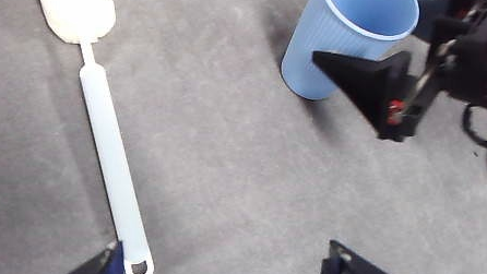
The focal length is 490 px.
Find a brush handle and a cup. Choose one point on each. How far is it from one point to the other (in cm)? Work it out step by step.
Brush handle: pixel (92, 75), depth ≈ 37.7 cm
Cup: pixel (361, 10), depth ≈ 42.5 cm
Offset in the image plane ≈ 22.7 cm
Depth offset = 42.5 − 37.7 = 4.8 cm
Distance = √(offset in the image plane² + depth offset²) = √(22.7² + 4.8²) = 23.2 cm
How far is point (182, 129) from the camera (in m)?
0.41
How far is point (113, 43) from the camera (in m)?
0.42
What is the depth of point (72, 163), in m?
0.36
